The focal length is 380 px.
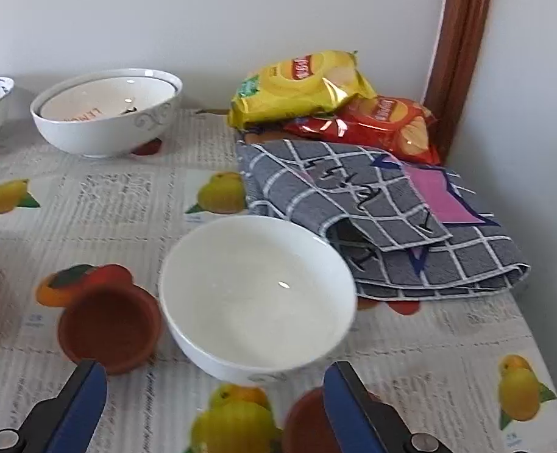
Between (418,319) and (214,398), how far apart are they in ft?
0.598

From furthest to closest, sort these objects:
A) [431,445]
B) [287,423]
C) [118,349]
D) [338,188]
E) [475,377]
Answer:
[338,188] > [475,377] > [118,349] > [287,423] > [431,445]

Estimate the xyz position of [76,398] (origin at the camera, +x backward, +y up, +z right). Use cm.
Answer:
(-7.6, -4.2, -4.9)

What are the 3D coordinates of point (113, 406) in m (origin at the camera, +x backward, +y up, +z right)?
(-0.205, -0.115, -0.104)

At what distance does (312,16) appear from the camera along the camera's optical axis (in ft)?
1.704

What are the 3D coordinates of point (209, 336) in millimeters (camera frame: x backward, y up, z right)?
(-228, -69, -43)

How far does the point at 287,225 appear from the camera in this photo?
273 millimetres

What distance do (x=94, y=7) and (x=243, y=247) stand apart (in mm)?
453

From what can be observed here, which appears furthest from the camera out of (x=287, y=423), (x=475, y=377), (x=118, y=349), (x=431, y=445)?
(x=475, y=377)

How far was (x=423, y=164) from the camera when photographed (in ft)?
1.418

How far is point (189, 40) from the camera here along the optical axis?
0.509 metres

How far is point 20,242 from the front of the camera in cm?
29.6

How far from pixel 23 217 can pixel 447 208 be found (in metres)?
0.443

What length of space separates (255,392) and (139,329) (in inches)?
3.51

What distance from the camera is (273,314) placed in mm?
255

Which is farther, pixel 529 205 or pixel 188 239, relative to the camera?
pixel 529 205

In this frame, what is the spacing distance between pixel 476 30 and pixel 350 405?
0.637m

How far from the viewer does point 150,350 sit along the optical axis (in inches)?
8.32

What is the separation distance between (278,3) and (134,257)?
43.4 centimetres

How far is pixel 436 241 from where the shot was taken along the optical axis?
34.4 centimetres

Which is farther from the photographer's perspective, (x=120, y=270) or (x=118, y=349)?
(x=120, y=270)

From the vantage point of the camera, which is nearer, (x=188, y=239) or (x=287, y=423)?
(x=287, y=423)

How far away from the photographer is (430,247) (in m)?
0.339
